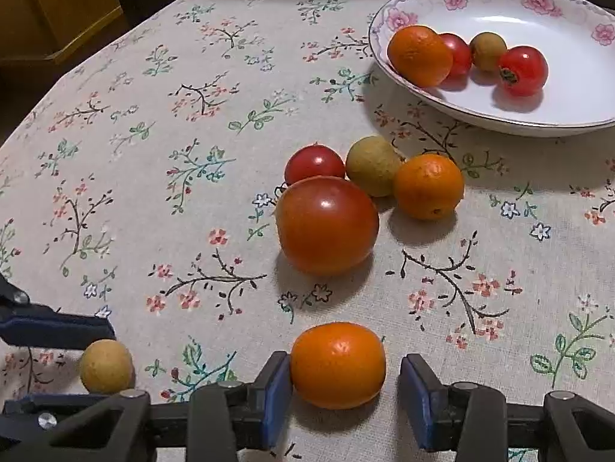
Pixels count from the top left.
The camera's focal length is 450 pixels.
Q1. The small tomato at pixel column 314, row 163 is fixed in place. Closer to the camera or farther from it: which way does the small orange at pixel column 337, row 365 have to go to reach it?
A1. farther

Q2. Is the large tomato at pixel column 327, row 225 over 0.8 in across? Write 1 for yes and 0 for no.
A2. 1

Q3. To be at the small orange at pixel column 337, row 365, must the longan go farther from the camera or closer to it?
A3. closer

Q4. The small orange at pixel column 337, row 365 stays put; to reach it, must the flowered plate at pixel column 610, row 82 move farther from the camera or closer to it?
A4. closer

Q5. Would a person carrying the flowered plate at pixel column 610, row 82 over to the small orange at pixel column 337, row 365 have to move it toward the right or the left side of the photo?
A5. left

